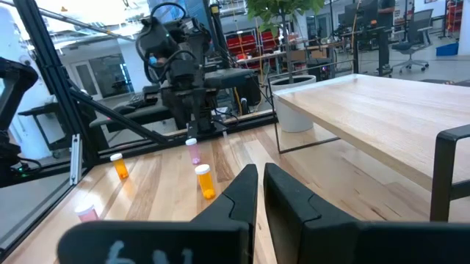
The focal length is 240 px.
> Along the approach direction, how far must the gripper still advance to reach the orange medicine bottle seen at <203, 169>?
~0.280 metres
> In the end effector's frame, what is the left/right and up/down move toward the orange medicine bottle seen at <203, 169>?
0.073 metres left, then 0.154 metres down
